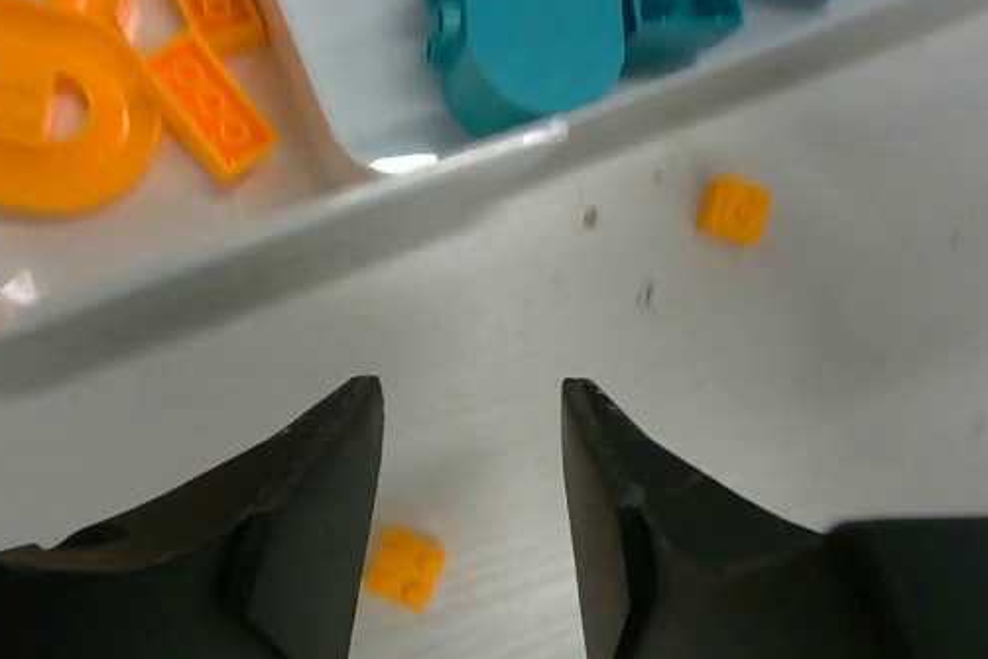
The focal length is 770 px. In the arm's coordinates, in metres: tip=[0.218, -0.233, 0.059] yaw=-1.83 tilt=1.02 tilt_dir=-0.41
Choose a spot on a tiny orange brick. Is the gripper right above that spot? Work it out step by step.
Tiny orange brick: at (404, 567)
Where the gripper would land: (440, 395)
Error right in the picture ≈ -0.010 m
Error up in the picture ≈ -0.042 m
Picture right, in the arm's axes = (cos(yaw), sin(yaw)) = (cos(-1.83), sin(-1.83)) = (-0.256, -0.967)
Picture up, in the arm's axes = (-sin(yaw), cos(yaw)) = (0.967, -0.256)
Move = error right * picture right + error up * picture up = -0.010 * (-0.256, -0.967) + (-0.042) * (0.967, -0.256) = (-0.038, 0.020) m
New position = tip + move = (0.218, -0.233) + (-0.038, 0.020) = (0.180, -0.213) m
Distance to move = sqrt((-0.038)^2 + 0.020^2) = 0.043 m
Lined up (within 0.02 m)? 0.043 >= 0.02, so no
